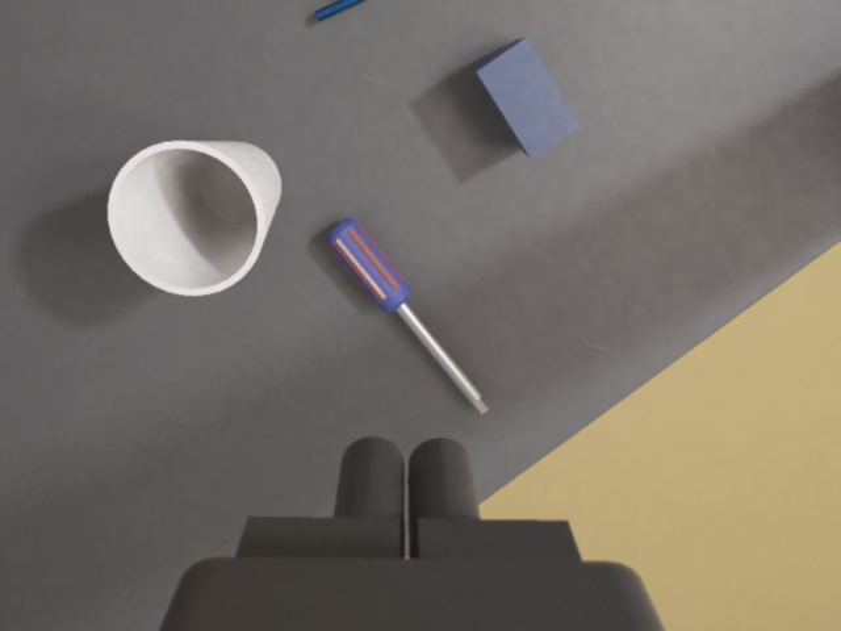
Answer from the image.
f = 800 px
If you want to line up with the cup, is it a left or a right move? Tell me briefly.
The cup lies to the gripper's left.
After going 30 inches forward, am I still short of the cup? (Y/N)
N
How far am I from the screwdriver seen at [394, 299], measured at the fingertips? Tell me briefly.
The screwdriver seen at [394, 299] sits 11.6 inches from the gripper's fingertips.
To line the hand up with the block, how far left or right, and how far up or down? Tell me briefly.
Before approaching the block, the arm must first move 2.4 inches right and 2.3 inches up.
